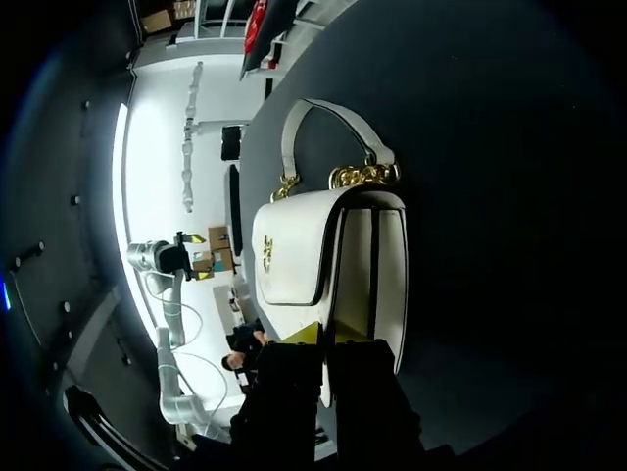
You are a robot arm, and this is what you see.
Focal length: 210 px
**dist the spot at pixel (195, 322) to the spot at pixel (226, 101) (meters)?**
~3.58 m

**How far from the spot at pixel (176, 179) is the spot at pixel (483, 135) (meters)?**
~3.18 m

**Find the distance between the spot at pixel (483, 135) and the camera. In meters, please.**
~0.07 m

**Going by depth from the camera, is the spot at pixel (226, 101) the nearer one relative to the spot at pixel (206, 297)?**
Yes

**Tell me whether the spot at pixel (176, 179) is closer to the camera than the spot at pixel (408, 345).**
No

**Roughly how far is the spot at pixel (206, 297) from the spot at pixel (408, 345) in the actual scene (meters)?**
~3.50 m

**What's the range from the camera to the spot at pixel (468, 221) (meters)?**
~0.08 m

**Depth estimate for the spot at pixel (195, 322), please. In meters, please.**
~2.79 m

